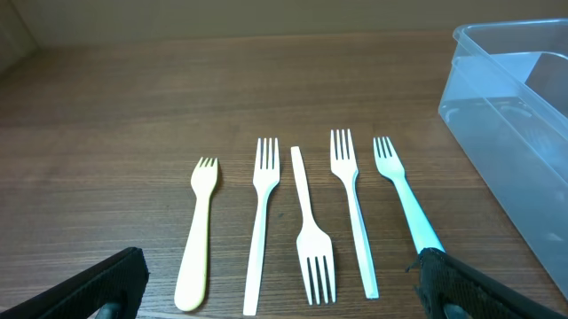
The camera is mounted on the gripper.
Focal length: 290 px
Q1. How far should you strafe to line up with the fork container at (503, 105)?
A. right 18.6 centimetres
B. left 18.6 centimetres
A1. A. right 18.6 centimetres

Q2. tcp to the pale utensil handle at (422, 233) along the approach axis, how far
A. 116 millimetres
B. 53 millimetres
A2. A. 116 millimetres

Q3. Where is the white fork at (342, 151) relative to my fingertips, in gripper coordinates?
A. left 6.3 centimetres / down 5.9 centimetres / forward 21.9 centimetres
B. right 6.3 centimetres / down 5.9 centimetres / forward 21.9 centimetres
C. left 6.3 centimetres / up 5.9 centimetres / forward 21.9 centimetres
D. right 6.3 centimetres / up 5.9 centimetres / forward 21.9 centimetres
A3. B. right 6.3 centimetres / down 5.9 centimetres / forward 21.9 centimetres

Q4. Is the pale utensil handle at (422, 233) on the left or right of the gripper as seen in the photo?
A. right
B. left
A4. A. right

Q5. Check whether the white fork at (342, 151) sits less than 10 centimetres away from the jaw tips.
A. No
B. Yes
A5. A. No

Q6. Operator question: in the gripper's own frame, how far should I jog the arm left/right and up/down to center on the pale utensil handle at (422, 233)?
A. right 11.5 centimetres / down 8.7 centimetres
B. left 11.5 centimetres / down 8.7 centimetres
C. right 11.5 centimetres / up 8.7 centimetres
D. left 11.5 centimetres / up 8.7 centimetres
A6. A. right 11.5 centimetres / down 8.7 centimetres

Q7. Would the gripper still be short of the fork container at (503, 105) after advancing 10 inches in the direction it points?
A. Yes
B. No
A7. B. No

